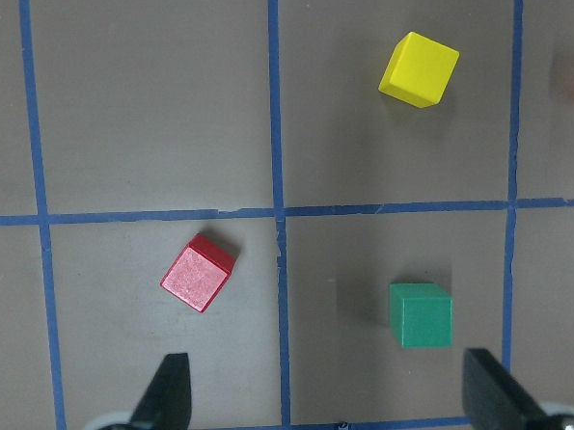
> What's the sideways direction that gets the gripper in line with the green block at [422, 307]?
right
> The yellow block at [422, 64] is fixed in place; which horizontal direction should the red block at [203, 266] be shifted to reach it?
right
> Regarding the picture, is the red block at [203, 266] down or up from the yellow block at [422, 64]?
down
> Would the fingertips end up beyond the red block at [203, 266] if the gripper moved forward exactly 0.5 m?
Yes
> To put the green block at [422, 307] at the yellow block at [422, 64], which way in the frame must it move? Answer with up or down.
up
